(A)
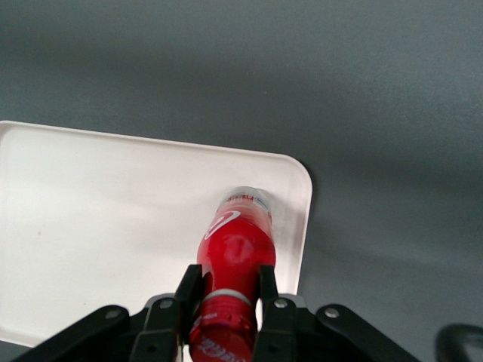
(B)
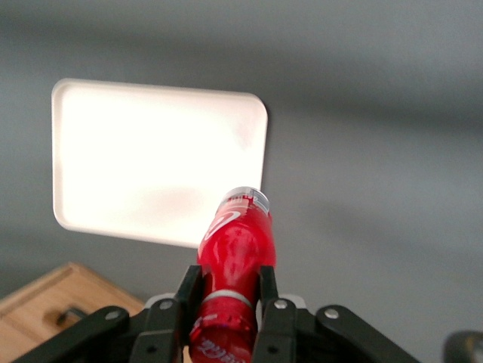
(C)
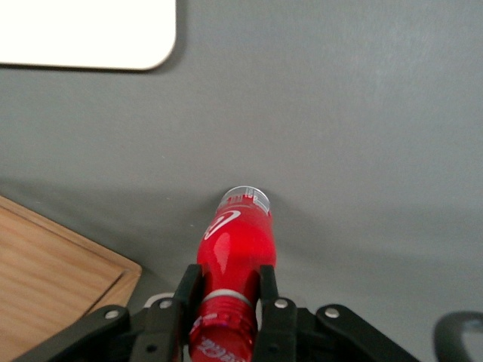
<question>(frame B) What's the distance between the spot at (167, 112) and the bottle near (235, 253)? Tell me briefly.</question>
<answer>Estimated: 392 mm.</answer>
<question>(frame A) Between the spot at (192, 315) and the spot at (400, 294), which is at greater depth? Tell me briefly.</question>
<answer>The spot at (400, 294) sits farther back.</answer>
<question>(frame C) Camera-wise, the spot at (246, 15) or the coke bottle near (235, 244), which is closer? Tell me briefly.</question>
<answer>It looks like the coke bottle near (235, 244) is nearer.</answer>
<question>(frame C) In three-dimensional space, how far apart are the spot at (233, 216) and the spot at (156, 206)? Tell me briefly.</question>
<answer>I'd say 153 mm.</answer>
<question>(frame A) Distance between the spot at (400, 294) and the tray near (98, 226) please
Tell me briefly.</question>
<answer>I'd say 326 mm.</answer>
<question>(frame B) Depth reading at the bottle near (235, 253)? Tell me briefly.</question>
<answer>Around 151 mm.</answer>
